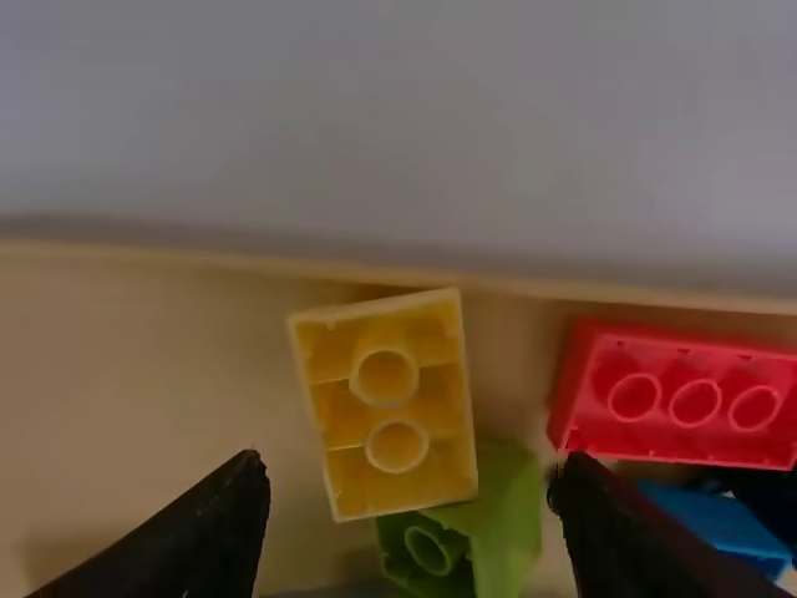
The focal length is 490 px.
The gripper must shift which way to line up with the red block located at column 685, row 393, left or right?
right
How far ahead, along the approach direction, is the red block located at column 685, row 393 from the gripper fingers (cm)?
2.5 cm
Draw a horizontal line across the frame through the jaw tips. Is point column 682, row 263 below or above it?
above
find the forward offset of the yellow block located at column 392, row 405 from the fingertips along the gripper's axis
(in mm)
8 mm
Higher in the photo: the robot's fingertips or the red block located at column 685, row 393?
the red block located at column 685, row 393
